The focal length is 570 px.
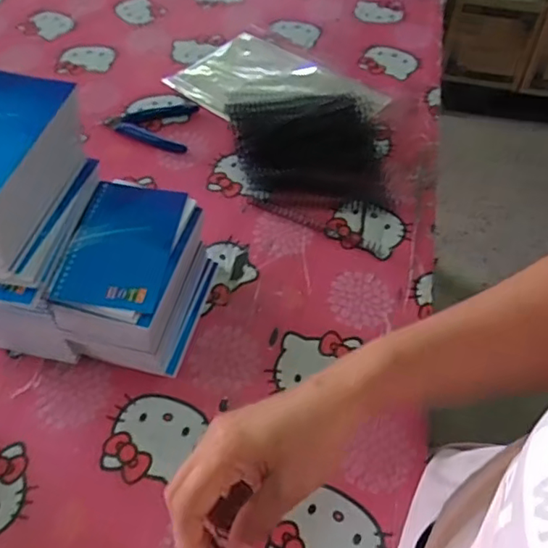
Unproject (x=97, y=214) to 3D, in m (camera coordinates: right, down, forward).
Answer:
(-0.151, -0.051, 0.491)

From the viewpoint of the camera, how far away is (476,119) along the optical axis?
6.747 feet

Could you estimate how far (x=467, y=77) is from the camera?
6.500ft

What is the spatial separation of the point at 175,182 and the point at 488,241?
1320mm

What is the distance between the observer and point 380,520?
43.3cm

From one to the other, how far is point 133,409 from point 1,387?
11.8cm

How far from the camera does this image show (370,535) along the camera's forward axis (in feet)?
1.400

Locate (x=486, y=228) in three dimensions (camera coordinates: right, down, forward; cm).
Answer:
(65.3, -14.0, 176.8)

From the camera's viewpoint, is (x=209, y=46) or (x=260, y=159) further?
(x=209, y=46)

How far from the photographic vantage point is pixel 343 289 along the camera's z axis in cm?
56.7

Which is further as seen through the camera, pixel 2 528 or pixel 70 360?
pixel 70 360

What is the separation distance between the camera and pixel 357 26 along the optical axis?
34.17 inches

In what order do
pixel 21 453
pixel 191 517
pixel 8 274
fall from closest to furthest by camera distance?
pixel 191 517, pixel 8 274, pixel 21 453

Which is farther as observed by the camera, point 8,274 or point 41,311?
point 41,311

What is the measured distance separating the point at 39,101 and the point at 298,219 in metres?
0.288

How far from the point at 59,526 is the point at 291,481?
22.3cm

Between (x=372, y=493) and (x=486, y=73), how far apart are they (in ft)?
6.134

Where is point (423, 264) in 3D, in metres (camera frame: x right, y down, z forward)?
(0.153, -0.009, 0.587)

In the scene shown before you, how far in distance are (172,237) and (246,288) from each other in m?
0.106

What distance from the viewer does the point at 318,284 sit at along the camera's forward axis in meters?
0.570

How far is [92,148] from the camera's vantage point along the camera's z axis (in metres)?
0.689

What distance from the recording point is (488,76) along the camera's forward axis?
197.4 cm

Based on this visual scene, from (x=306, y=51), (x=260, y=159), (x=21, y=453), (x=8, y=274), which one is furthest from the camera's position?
(x=306, y=51)
